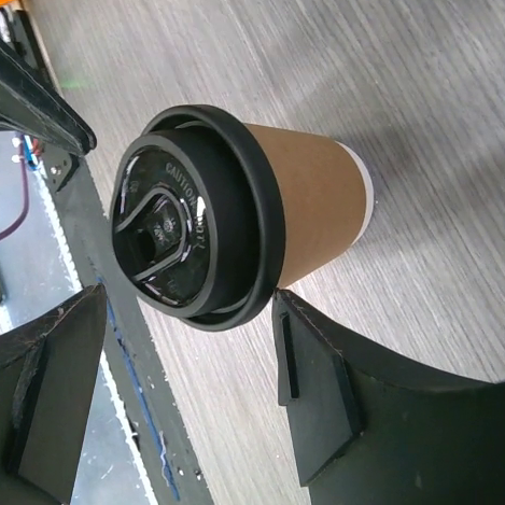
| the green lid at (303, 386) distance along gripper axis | not in this picture |
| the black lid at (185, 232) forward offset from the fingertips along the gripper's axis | 15 mm |
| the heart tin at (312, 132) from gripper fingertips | not in view |
